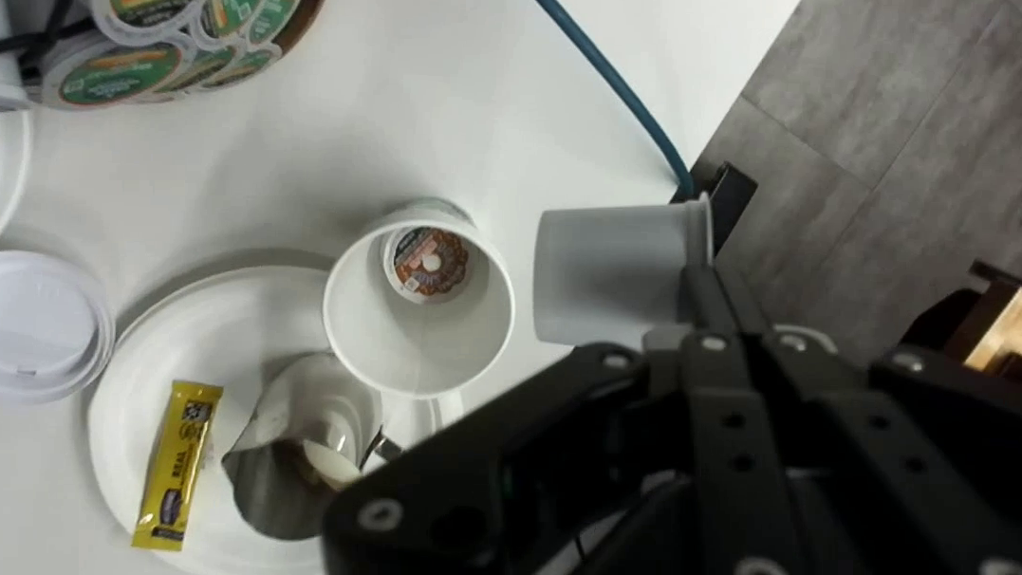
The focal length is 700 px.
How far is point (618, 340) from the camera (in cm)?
18.2
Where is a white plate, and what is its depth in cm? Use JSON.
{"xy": [240, 320], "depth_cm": 44.0}
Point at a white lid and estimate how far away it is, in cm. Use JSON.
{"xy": [42, 315], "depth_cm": 41.0}
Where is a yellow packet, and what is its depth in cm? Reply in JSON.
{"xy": [159, 530], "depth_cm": 44.7}
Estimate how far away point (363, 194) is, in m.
0.440
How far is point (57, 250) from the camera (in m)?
0.409
